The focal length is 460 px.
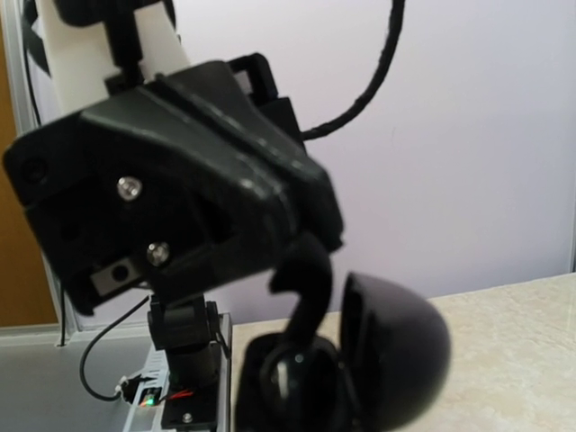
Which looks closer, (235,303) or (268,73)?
(268,73)

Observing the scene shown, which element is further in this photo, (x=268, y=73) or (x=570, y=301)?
(x=570, y=301)

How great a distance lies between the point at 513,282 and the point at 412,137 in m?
0.38

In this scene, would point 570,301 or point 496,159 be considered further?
point 496,159

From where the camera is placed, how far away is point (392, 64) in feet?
2.44

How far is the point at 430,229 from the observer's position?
32.62 inches

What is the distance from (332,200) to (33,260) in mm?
824

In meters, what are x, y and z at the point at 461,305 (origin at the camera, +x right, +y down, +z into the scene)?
(0.310, 0.156, 0.763)

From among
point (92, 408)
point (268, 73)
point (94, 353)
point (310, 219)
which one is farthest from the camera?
point (94, 353)

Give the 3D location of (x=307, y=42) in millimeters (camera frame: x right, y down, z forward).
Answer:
(39, -282, 720)

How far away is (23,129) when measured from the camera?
69.3 cm

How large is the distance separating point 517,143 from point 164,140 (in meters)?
0.85

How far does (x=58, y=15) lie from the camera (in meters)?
0.14

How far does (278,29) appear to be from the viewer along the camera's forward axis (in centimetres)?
70.9

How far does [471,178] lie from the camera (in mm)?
812

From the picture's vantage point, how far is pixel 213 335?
1.900 feet

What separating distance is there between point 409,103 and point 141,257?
709 millimetres

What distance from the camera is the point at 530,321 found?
2.212 feet

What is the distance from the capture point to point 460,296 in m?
0.80

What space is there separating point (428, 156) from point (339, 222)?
0.75m

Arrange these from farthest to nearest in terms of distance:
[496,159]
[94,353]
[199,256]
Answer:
1. [496,159]
2. [94,353]
3. [199,256]

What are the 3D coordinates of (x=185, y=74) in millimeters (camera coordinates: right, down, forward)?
(-29, -43, 133)
